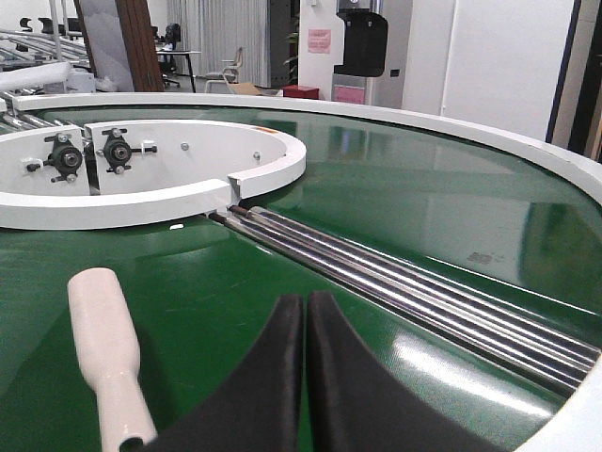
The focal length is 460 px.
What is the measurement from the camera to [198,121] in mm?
1150

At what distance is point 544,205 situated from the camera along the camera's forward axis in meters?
0.760

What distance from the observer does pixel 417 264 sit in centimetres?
55.6

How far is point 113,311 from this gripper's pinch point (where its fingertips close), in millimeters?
266

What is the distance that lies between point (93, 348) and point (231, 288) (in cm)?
18.8

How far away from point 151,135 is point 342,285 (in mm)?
789

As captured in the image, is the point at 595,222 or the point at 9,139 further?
the point at 9,139

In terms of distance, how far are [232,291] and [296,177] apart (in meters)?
0.386

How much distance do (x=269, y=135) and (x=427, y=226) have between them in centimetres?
48.7

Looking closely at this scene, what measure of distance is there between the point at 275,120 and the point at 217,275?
1.020 m

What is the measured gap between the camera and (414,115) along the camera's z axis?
4.655ft

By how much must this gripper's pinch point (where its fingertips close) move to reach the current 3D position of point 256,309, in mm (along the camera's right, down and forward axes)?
(-43, 68, 330)

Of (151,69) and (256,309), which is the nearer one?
(256,309)

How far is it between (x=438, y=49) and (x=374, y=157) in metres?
2.927

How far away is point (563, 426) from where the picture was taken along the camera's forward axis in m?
0.266

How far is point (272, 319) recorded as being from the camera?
0.107 metres

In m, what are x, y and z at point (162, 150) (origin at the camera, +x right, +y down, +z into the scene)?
(-0.339, -0.143, 1.138)

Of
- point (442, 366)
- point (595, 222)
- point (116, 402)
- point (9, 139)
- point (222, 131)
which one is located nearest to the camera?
point (116, 402)

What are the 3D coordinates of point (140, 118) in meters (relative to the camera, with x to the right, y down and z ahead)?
(-0.492, -0.278, 1.433)

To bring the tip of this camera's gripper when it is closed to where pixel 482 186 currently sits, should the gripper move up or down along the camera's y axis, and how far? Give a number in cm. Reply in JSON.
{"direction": "up", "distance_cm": 7.0}

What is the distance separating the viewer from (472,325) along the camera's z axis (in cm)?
43.8

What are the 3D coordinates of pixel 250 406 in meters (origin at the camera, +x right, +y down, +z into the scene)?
(-0.008, 0.032, 0.074)

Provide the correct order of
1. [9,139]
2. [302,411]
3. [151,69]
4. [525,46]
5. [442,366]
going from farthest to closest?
[525,46] → [151,69] → [9,139] → [442,366] → [302,411]

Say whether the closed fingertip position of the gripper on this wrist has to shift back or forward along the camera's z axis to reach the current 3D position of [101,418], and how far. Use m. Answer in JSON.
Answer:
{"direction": "forward", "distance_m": 0.148}

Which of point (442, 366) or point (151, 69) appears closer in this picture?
point (442, 366)

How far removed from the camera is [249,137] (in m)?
1.091

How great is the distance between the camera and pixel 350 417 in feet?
0.231
